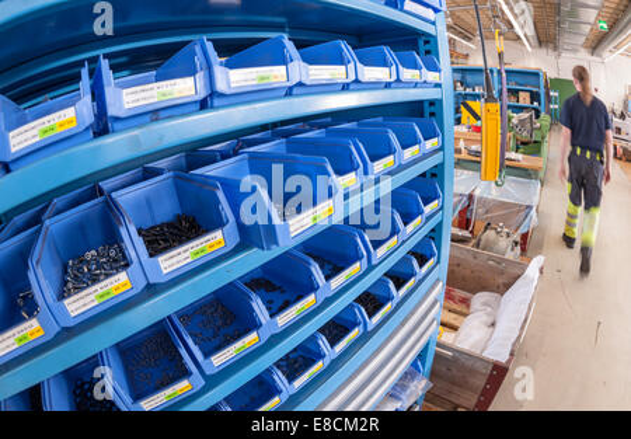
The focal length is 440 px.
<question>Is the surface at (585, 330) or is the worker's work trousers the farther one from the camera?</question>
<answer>The worker's work trousers.</answer>
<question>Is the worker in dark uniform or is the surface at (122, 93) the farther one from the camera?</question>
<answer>The worker in dark uniform.</answer>
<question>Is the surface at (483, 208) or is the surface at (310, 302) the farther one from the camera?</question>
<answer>The surface at (483, 208).</answer>
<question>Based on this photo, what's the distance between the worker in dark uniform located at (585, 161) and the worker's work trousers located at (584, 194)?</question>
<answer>Best guess: 1.0 ft.</answer>
